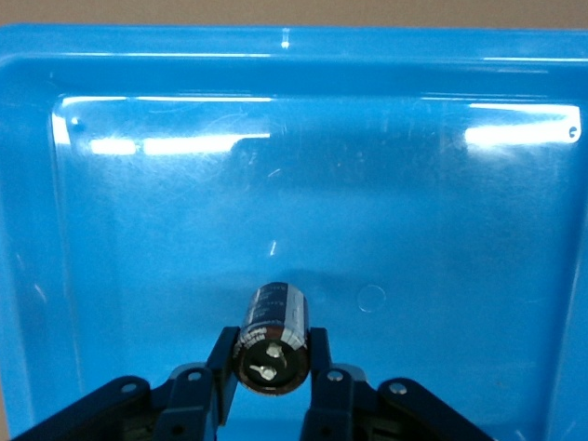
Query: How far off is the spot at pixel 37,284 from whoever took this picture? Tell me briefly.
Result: Somewhere near 7 inches.
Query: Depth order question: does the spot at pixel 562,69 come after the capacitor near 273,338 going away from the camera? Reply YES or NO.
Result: YES
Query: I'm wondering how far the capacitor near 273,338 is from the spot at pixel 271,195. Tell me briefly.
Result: I'd say 3 inches.
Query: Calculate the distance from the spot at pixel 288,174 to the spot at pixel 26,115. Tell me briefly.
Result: 5 inches or so.
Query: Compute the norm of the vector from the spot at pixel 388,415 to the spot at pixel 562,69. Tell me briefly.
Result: 6 inches or so.
